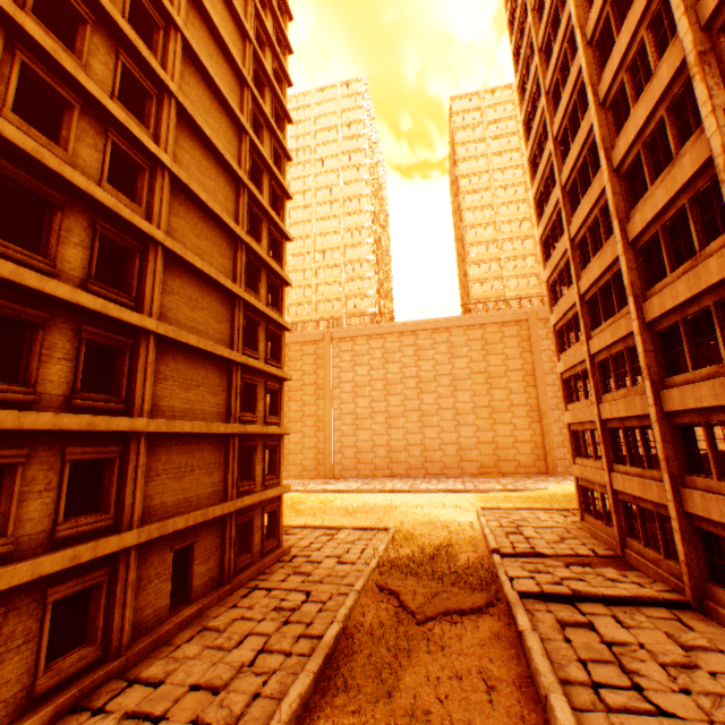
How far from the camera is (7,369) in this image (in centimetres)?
1249

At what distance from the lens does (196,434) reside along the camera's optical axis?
13.5m

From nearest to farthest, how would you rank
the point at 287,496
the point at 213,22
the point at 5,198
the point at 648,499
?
1. the point at 5,198
2. the point at 648,499
3. the point at 213,22
4. the point at 287,496

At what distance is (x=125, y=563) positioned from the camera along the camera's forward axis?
9984mm

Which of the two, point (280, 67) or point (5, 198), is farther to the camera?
point (280, 67)

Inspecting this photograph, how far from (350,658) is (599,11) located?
23.4 metres

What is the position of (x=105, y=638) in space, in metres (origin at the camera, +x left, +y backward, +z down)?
(6.72, -9.49, 7.22)

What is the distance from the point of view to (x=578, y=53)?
15383mm

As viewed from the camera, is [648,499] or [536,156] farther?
[536,156]

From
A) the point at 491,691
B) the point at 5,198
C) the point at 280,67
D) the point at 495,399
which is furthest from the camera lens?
the point at 495,399

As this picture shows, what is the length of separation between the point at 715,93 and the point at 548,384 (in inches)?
1394

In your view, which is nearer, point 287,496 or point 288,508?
point 288,508

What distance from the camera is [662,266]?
15547mm

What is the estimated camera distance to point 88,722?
776cm

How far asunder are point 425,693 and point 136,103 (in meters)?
20.6

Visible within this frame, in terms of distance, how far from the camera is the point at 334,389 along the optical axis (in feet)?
151

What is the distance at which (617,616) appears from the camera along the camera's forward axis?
33.8ft

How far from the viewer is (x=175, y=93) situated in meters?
13.3

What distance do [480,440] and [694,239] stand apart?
111 ft

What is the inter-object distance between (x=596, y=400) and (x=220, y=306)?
17515mm

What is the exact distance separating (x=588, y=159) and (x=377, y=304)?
1791 inches

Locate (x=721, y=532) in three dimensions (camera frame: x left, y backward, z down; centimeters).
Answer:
(-966, -977, 459)

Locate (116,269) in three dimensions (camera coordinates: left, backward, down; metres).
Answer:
(8.33, -12.26, -3.16)
